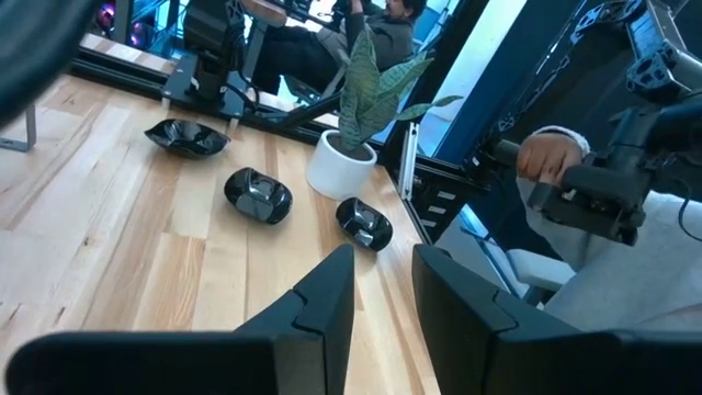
the plant near (374, 91) up/down from approach axis (gripper frame):
1.2 in up
the plant near (374, 91) offset from the fingertips along pointing direction:
16.1 in
